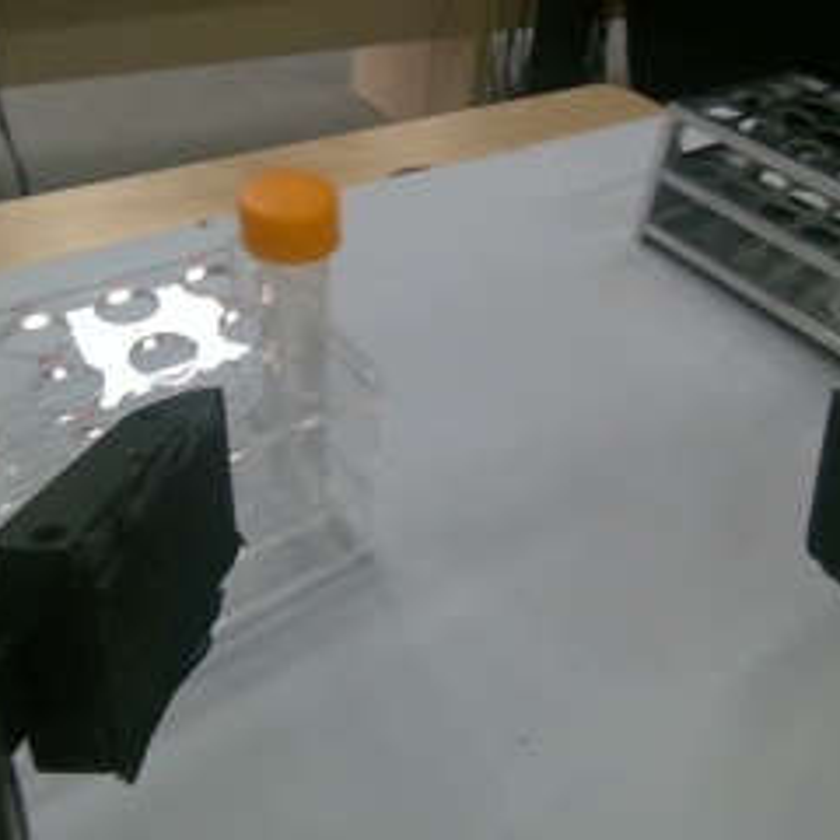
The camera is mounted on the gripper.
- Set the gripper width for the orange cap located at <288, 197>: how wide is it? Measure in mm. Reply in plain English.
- A grasp on the orange cap located at <288, 197> requires a jaw opening of about 20 millimeters.
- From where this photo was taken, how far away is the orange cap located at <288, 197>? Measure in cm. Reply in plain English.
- The z-distance from the camera to the orange cap located at <288, 197> is 15 centimeters.
